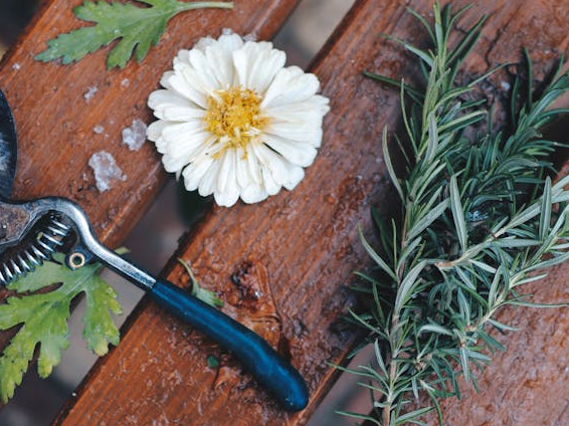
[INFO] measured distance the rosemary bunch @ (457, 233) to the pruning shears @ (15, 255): 16.3 centimeters.
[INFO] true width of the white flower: 6.5 centimeters.
